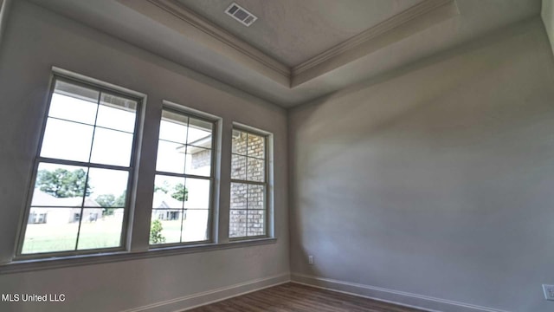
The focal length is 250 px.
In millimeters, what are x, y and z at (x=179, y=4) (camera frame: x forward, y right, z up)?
(2697, -1032, 1601)

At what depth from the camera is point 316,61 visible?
12.1ft

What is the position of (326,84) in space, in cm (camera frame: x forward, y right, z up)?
(388, 76, 109)

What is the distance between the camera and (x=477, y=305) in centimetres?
256

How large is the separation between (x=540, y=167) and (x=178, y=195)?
385 centimetres

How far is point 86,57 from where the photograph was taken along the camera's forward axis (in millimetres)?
2584

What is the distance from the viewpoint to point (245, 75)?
3.62 metres

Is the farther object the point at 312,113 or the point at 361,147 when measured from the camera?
the point at 312,113

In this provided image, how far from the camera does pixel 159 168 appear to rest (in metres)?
3.04

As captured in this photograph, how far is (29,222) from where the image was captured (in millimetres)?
2191

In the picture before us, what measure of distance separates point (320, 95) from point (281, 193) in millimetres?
1788

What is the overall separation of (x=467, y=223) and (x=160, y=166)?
11.5 ft

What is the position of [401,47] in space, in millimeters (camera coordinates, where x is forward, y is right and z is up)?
(3035, 1481, 1295)

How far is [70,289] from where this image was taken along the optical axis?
2.23 m

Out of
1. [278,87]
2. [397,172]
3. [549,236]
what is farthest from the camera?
[278,87]

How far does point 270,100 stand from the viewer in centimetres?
445

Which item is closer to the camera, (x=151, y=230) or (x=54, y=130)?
(x=54, y=130)

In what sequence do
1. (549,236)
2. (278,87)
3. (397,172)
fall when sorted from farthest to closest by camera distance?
(278,87)
(397,172)
(549,236)

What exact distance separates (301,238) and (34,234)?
10.7ft

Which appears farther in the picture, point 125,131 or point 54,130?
point 125,131

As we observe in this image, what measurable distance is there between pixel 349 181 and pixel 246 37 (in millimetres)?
2408

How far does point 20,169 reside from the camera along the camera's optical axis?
7.01 ft

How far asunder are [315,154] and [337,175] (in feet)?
1.80
